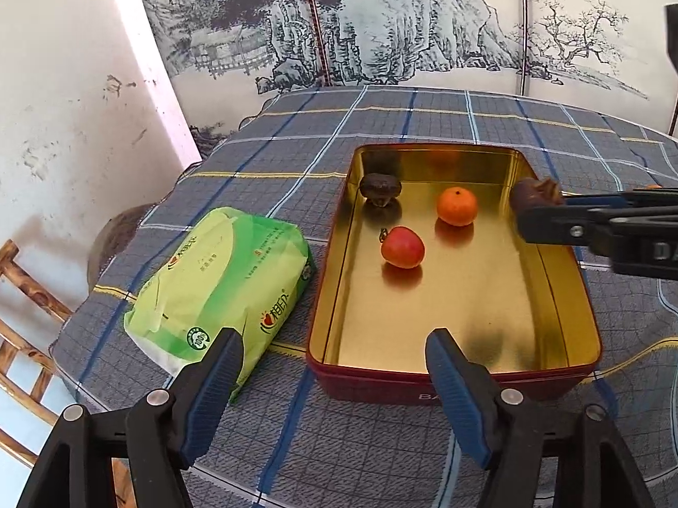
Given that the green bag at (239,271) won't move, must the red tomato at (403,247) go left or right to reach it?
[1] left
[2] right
1
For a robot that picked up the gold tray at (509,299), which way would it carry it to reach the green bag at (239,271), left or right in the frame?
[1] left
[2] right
1
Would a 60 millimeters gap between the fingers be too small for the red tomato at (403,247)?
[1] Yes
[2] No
2
